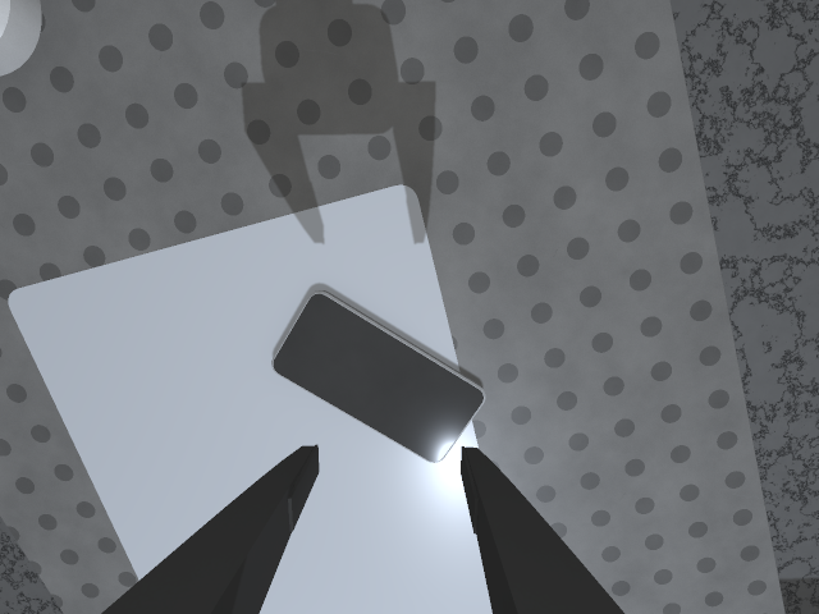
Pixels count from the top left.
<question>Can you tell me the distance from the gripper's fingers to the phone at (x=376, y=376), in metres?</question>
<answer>0.113 m away.</answer>
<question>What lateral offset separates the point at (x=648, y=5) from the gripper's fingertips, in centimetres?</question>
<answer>Just about 16.6 cm to the right.</answer>
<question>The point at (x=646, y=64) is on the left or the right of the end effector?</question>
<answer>I'd say right.</answer>
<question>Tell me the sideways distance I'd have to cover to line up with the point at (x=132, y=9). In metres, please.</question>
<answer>Something like 0.179 m to the left.</answer>
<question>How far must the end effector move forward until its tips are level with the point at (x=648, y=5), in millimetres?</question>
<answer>114 mm along the approach axis.</answer>
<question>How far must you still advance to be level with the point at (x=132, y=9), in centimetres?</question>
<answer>Close to 11.3 cm.</answer>
